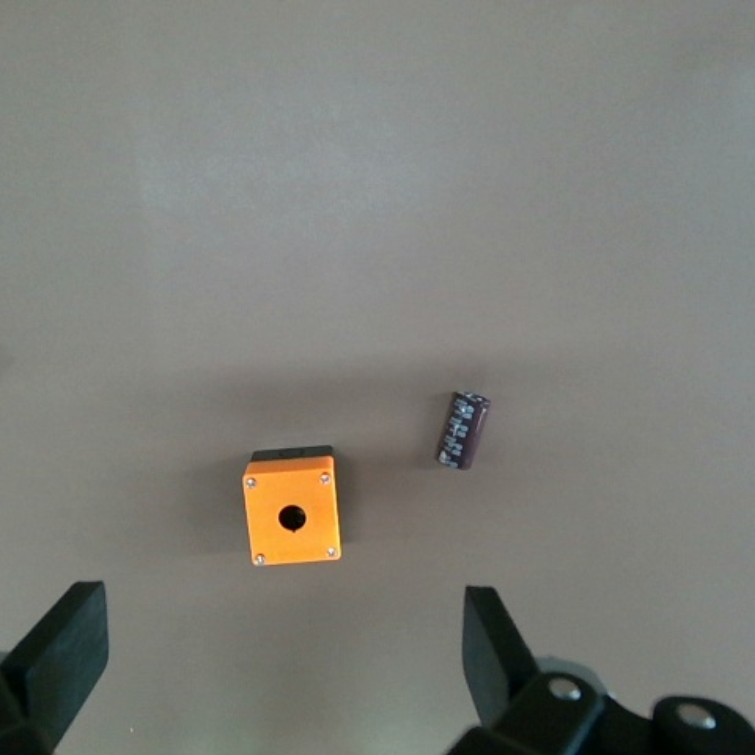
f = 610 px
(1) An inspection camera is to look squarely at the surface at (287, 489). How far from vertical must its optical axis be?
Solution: 3°
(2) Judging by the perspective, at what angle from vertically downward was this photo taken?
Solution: 12°
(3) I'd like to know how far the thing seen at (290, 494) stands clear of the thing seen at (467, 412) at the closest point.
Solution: 8.9 centimetres
